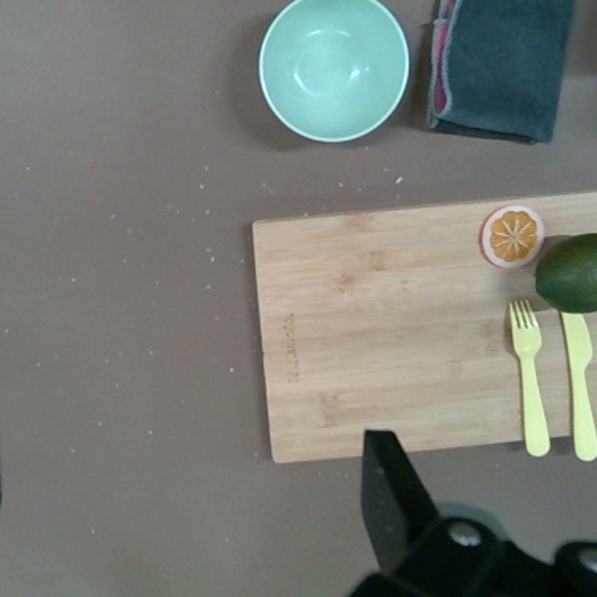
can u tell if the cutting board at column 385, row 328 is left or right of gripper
right
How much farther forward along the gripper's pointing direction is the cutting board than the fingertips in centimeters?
40.0
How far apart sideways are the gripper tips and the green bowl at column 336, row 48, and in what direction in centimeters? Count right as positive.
10.7
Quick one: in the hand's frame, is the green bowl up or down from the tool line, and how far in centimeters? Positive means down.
-16.2
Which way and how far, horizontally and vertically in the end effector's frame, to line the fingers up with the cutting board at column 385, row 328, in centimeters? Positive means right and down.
[16.1, 8.8]
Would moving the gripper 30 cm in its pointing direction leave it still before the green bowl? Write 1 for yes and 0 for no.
1
